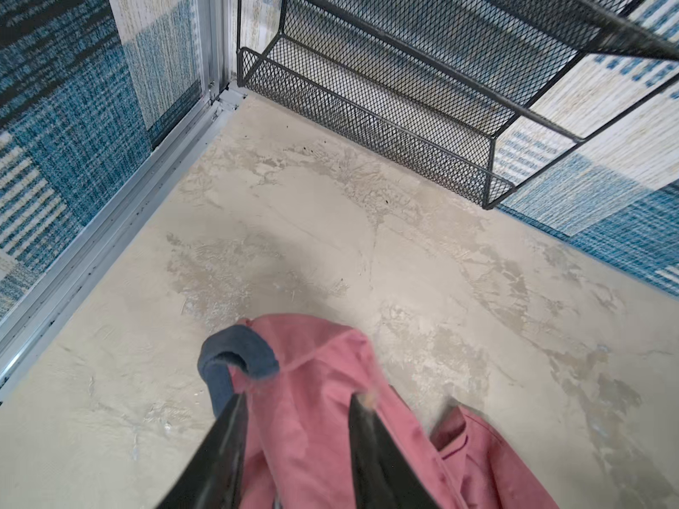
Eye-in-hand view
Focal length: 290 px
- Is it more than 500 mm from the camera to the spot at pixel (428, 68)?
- No
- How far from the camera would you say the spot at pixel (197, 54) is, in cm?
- Its depth is about 40.0 cm.
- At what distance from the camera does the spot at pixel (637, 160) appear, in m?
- 0.421 m.
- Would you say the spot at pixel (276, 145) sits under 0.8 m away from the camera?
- Yes
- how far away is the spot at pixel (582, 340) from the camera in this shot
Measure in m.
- The spot at pixel (582, 340) sits about 0.432 m away.
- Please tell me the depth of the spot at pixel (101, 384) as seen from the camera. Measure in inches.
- Its depth is about 8.9 in.
